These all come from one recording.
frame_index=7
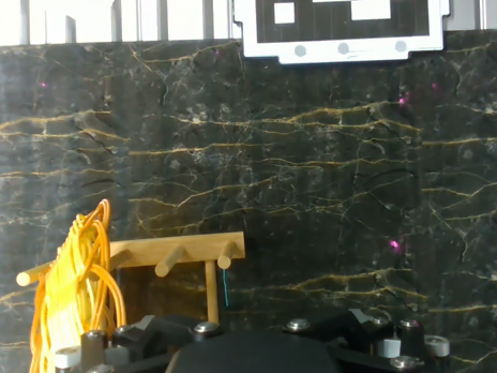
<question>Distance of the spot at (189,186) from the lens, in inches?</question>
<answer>16.6 inches</answer>
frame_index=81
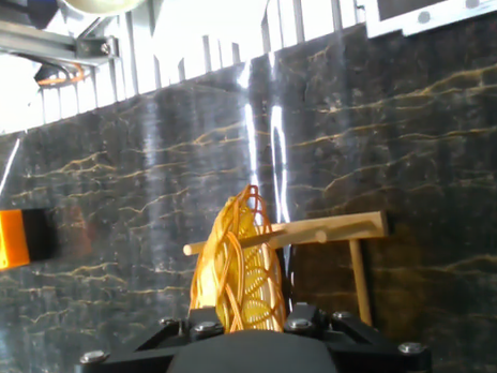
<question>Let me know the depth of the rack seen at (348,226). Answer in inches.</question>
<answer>16.4 inches</answer>
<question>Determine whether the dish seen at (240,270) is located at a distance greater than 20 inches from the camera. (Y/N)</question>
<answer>N</answer>
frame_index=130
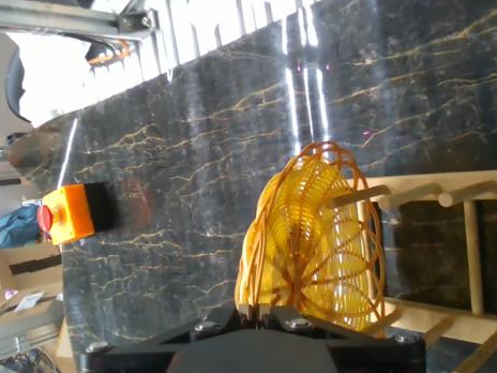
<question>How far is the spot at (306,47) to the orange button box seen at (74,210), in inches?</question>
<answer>17.0 inches</answer>
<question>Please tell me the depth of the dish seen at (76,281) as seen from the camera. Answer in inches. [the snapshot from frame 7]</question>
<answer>11.4 inches</answer>
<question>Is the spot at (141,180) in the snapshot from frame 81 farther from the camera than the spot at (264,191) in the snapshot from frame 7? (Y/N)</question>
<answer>Y</answer>
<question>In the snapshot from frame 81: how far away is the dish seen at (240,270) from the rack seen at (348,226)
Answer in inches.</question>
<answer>6.0 inches</answer>
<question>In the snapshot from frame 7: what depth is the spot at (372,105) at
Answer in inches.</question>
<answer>16.5 inches</answer>
